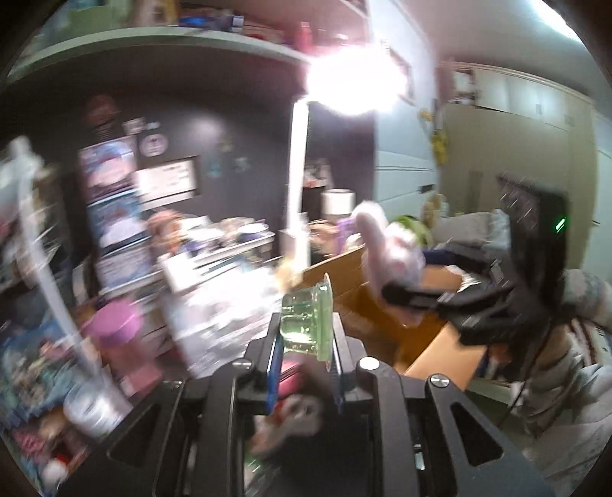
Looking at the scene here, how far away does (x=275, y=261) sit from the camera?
597mm

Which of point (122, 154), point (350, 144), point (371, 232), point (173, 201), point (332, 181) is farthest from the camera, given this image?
point (332, 181)

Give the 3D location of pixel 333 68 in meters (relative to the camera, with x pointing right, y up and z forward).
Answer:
(0.053, 0.353, 0.328)

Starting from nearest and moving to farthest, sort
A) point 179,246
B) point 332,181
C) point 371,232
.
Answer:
point 371,232 → point 179,246 → point 332,181

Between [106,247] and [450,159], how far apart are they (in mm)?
2881

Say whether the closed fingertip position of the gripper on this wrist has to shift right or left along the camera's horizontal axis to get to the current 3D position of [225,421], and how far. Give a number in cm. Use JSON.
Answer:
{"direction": "left", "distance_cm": 2.2}

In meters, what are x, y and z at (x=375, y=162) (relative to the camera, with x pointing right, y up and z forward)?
(0.207, 0.280, 0.623)

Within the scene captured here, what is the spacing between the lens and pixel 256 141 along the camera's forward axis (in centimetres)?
57.4

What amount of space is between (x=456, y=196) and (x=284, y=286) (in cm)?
257.1

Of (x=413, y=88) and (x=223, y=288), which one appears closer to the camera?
(x=223, y=288)

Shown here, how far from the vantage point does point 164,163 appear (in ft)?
1.409

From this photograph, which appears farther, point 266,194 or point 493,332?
point 266,194

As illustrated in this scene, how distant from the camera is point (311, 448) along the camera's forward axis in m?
0.224

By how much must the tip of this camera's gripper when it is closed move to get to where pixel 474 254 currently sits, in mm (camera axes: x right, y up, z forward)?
(160, 38, 48)

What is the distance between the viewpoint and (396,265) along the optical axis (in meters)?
0.155

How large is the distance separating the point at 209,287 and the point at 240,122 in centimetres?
42.7

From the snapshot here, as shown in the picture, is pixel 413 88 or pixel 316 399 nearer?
pixel 316 399

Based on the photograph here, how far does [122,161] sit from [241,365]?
0.360 meters

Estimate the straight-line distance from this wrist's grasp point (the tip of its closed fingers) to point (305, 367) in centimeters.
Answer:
23.5

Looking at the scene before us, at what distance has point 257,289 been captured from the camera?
43.4 cm

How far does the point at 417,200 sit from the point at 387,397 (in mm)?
1513

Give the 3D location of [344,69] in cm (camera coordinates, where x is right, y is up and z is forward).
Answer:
(7.3, 35.3, 32.9)

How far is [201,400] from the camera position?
0.063 meters

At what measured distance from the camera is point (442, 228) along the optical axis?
3.796 feet

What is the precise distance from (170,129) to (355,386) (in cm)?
56.3

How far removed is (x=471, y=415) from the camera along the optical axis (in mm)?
45

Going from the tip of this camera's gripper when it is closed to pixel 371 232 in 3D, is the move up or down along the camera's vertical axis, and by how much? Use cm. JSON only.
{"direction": "up", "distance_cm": 5.3}
